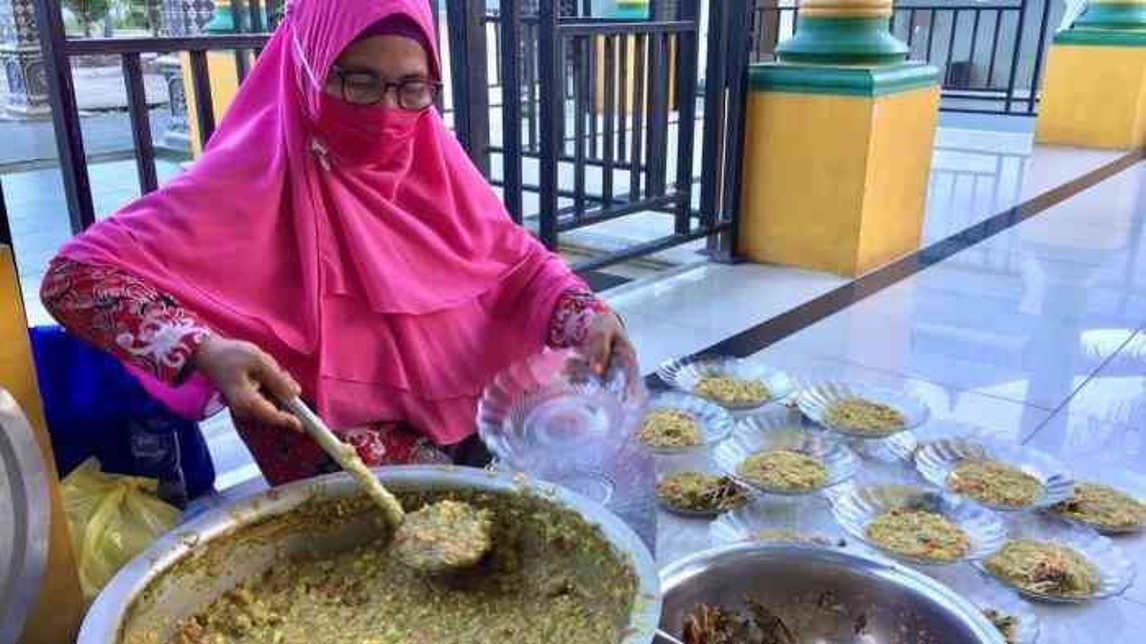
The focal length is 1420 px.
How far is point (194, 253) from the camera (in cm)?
185.3
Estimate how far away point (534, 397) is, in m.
2.114
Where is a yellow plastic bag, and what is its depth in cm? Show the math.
Pixel: (112, 521)
Endpoints: (89, 602), (121, 476)
Size in the image = √((121 - 89)² + (602 - 476)²) = 130 px
Real size ≈ 19.6 cm
Distance = focal length × real size / size in the image = 1420 × 19.6 / 130 = 214.1 cm
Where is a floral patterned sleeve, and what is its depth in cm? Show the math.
Pixel: (123, 317)
Endpoints: (45, 276), (190, 353)
Size in the image = √((190 - 45)² + (353 - 276)²) = 164 px
Real size ≈ 20.2 cm
Distance = focal length × real size / size in the image = 1420 × 20.2 / 164 = 174.9 cm
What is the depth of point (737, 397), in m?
2.760
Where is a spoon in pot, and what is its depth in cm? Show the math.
Pixel: (418, 528)
Endpoints: (285, 403), (477, 562)
Size in the image = √((477 - 285)² + (562 - 403)²) = 249 px
Real size ≈ 28.2 cm
Distance = focal length × real size / size in the image = 1420 × 28.2 / 249 = 160.8 cm
